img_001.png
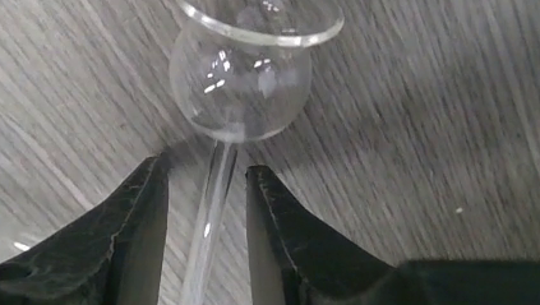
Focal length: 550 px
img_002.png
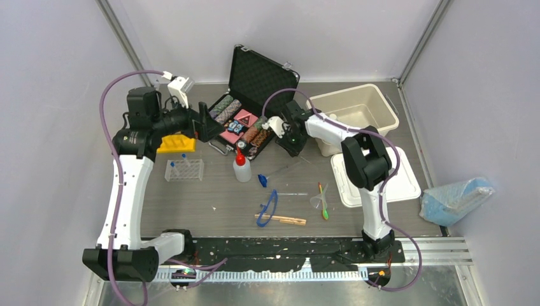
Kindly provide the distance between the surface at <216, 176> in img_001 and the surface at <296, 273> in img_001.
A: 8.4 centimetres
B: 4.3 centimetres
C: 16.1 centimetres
A: 8.4 centimetres

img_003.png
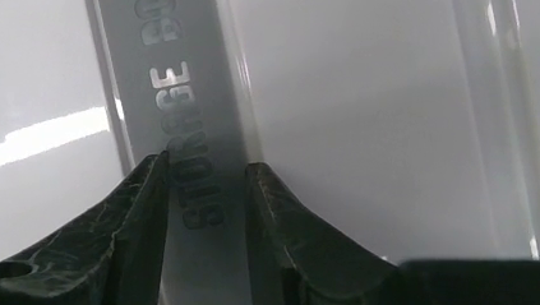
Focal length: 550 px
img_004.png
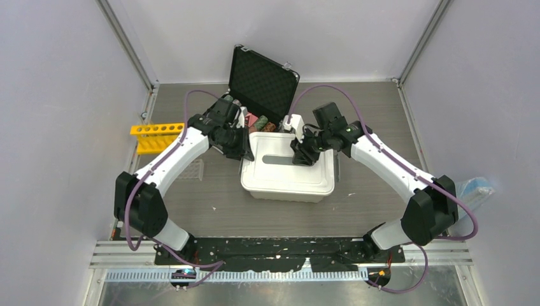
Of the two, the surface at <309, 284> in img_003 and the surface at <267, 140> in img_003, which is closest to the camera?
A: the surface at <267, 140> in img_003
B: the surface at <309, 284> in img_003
B: the surface at <309, 284> in img_003

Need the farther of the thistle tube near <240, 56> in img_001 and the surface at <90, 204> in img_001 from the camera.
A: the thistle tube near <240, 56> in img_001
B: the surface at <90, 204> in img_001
B: the surface at <90, 204> in img_001

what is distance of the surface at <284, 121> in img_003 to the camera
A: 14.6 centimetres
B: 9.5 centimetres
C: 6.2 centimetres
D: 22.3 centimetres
A: 14.6 centimetres

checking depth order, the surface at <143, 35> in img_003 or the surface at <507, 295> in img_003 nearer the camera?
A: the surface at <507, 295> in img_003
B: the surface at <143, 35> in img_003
A: the surface at <507, 295> in img_003

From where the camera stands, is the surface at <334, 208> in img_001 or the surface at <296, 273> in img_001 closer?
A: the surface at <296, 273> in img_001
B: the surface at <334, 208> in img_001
A: the surface at <296, 273> in img_001

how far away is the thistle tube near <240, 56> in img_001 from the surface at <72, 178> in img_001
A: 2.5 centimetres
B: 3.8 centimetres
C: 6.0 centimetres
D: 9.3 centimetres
C: 6.0 centimetres

